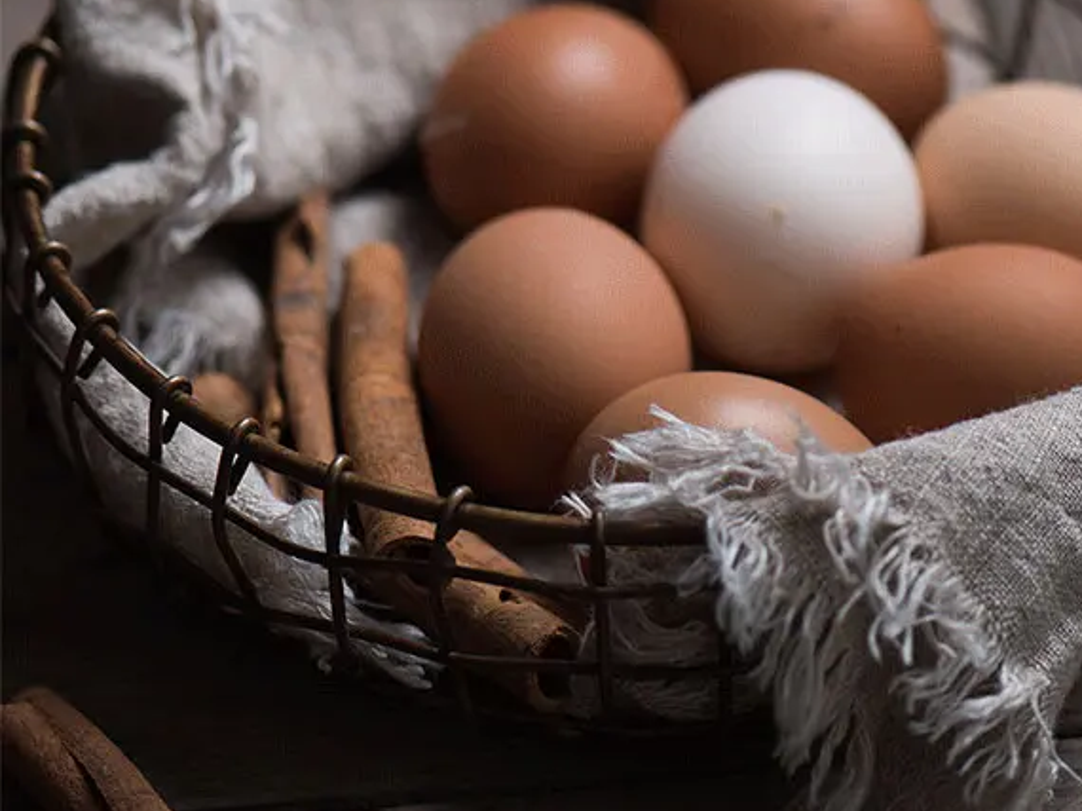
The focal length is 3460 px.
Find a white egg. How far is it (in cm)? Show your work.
Position in the image: (777, 213)
Endpoints: (726, 361), (828, 80)
Size in the image = sqrt((828 - 726)**2 + (361 - 80)**2) = 299 px
True size ~ 5.3 cm
Distance from the camera = focal length * true size / size in the image = 3460 * 5.3 / 299 = 61.3 cm
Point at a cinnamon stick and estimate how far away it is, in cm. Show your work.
Position in the image: (409, 468)
Endpoints: (346, 263), (534, 707)
Size in the image = sqrt((534 - 346)**2 + (707 - 263)**2) = 482 px
True size ~ 8.2 cm
Distance from the camera = focal length * true size / size in the image = 3460 * 8.2 / 482 = 58.9 cm
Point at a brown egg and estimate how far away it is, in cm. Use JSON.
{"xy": [980, 337], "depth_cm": 58.0}
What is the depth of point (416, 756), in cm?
58.0
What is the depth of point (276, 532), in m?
0.57
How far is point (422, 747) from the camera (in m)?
0.58
